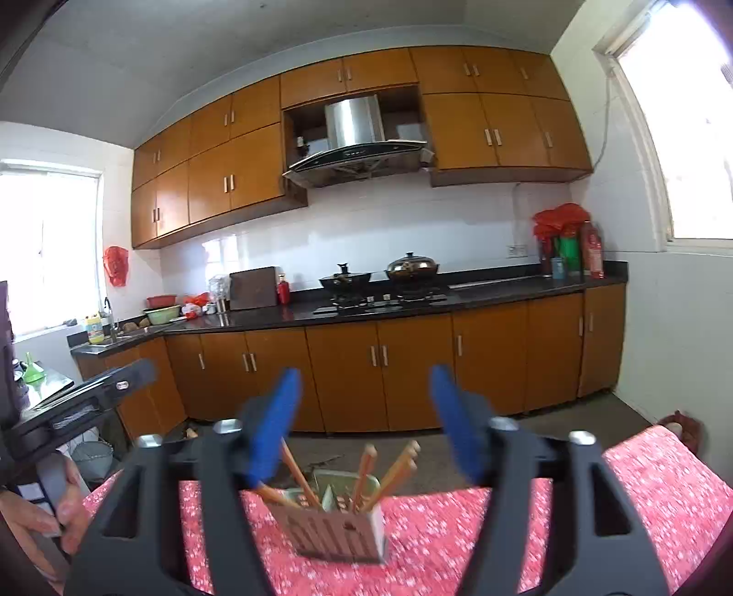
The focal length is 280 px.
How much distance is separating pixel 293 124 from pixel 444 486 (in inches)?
94.47

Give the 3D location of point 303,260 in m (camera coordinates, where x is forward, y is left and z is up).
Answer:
(2.056, 0.463, 0.280)

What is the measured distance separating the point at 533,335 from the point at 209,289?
2344 millimetres

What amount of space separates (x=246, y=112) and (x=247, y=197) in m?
0.68

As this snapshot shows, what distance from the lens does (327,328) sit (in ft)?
4.84

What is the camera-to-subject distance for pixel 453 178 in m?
1.66

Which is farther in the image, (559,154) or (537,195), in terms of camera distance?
(537,195)

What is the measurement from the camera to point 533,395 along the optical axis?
4.502 feet

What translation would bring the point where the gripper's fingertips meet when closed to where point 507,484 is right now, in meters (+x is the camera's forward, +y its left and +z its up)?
(-0.072, -0.037, -0.014)

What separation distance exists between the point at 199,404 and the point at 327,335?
119.3 cm

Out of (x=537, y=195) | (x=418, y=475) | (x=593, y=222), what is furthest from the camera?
(x=537, y=195)

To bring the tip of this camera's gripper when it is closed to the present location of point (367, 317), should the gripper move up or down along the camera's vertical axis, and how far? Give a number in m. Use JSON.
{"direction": "down", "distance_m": 0.063}

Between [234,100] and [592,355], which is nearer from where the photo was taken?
[592,355]

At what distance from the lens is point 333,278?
63.32 inches

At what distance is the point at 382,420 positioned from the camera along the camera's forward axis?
1514 millimetres

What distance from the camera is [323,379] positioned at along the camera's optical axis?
1.52 metres

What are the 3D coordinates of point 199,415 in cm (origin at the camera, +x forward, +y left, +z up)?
(173.2, 125.9, -88.8)

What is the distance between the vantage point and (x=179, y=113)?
1.69 metres

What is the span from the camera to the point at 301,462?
4.500 ft

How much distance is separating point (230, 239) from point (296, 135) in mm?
996

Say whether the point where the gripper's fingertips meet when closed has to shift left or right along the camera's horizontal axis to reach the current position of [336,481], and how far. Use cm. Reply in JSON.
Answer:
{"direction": "left", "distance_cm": 3.8}

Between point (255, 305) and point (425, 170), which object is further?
point (255, 305)

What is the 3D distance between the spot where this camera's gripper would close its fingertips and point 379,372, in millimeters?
1389

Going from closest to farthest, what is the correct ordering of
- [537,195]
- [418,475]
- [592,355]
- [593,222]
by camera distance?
[418,475], [592,355], [593,222], [537,195]

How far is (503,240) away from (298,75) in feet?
6.19

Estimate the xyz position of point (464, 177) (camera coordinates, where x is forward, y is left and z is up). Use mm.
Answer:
(1647, -640, 782)

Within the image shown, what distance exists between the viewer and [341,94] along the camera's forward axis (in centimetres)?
148.6
